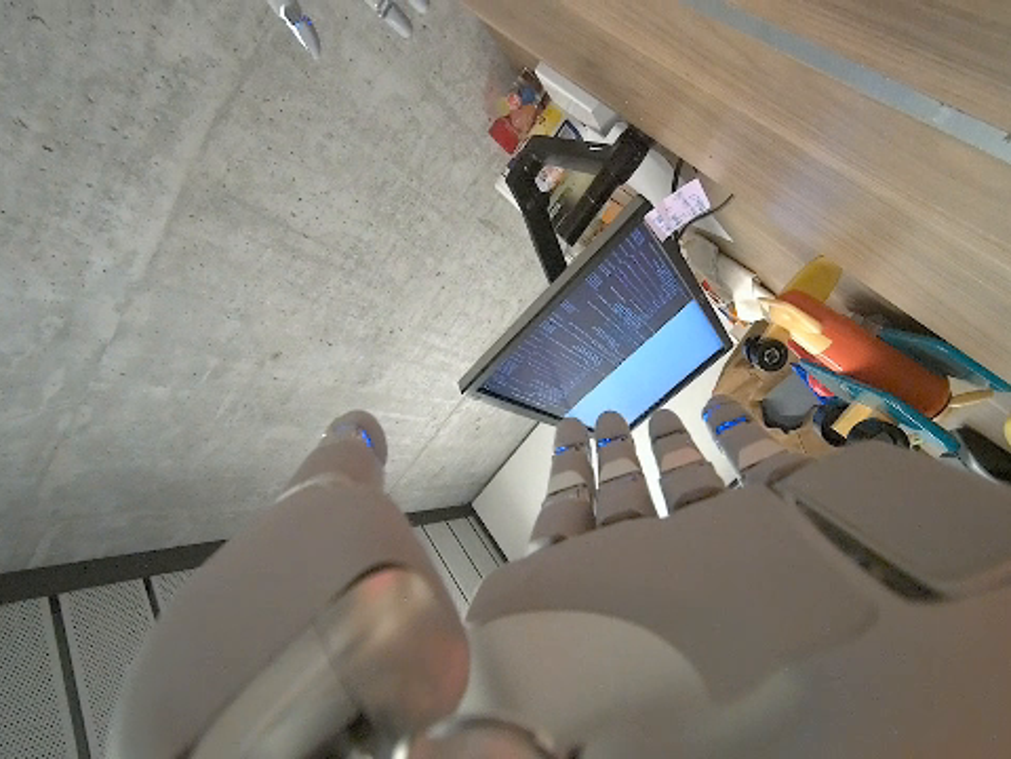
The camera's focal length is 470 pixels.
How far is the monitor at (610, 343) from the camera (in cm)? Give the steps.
True size: about 35.7 cm
Endpoints: (537, 418), (687, 267)
Size in pixels = sqrt((687 - 537)^2 + (418 - 267)^2) = 213 px
Distance = focal length * true size / size in pixels = 470 * 35.7 / 213 = 78.8 cm
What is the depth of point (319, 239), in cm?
107.1
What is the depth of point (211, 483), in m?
1.365
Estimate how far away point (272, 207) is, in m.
0.964
